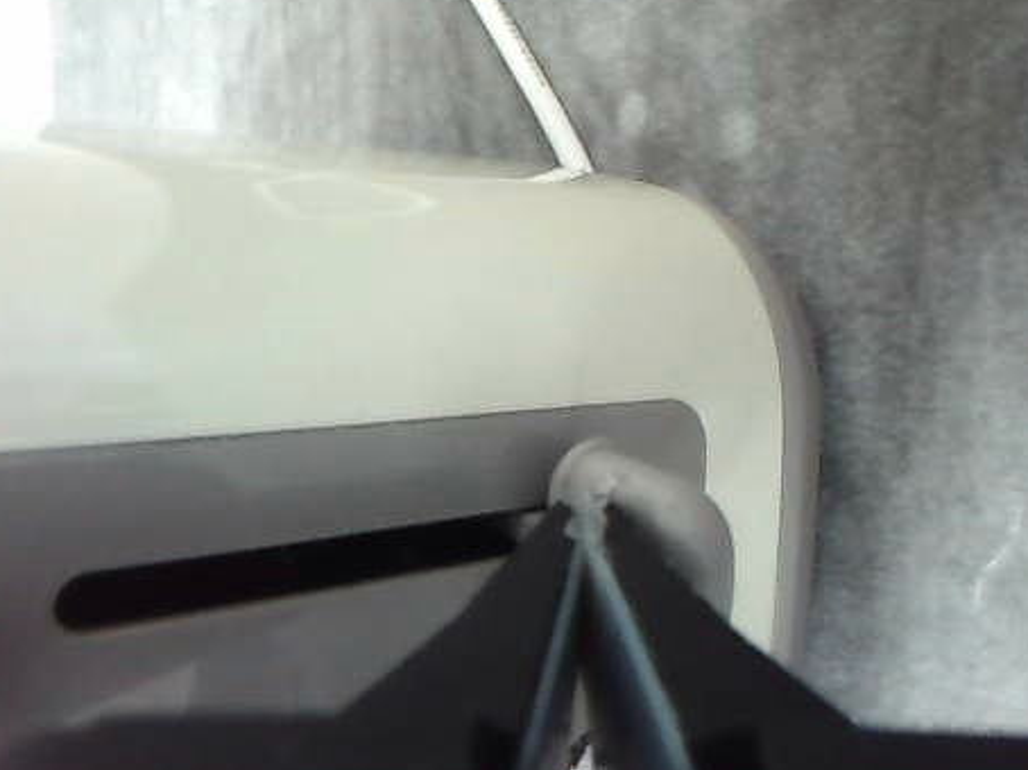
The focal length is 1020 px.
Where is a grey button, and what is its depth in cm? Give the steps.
Pixel: (662, 492)
Endpoints: (563, 457), (734, 564)
Size in pixels = sqrt((734 - 563)^2 + (564 - 457)^2) = 202 px
Physical size: about 2.9 cm
Distance from the camera = focal length * physical size / size in pixels = 1020 * 2.9 / 202 = 14.6 cm
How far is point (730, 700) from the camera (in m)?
0.084
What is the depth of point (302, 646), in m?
0.130
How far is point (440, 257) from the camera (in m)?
0.151
